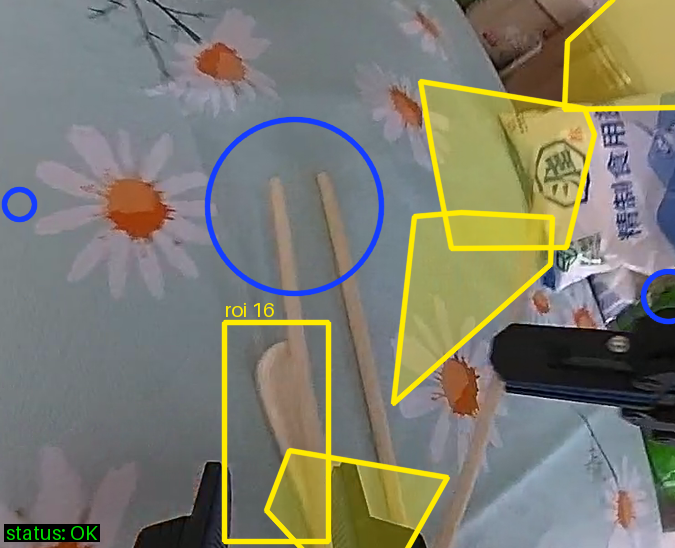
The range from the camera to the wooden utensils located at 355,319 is 186 mm.
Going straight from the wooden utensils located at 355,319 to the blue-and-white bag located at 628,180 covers 211 mm.
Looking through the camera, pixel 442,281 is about 226 mm away.
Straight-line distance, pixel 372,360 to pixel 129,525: 95 mm.
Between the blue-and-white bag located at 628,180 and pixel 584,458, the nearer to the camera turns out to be pixel 584,458.
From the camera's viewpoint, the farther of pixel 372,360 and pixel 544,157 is pixel 544,157.
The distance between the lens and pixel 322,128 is 216 mm.
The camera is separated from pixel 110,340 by 131 mm.
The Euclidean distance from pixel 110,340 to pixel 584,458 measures 233 mm.
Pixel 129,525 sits 115 mm from the camera.
